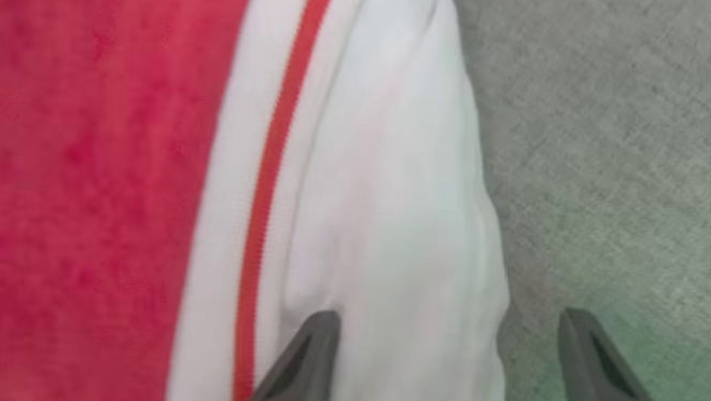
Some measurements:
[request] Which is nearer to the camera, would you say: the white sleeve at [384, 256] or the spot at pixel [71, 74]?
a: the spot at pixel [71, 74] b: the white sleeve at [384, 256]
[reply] b
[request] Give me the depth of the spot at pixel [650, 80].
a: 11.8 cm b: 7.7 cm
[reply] a
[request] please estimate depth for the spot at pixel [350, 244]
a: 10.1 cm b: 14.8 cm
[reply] a
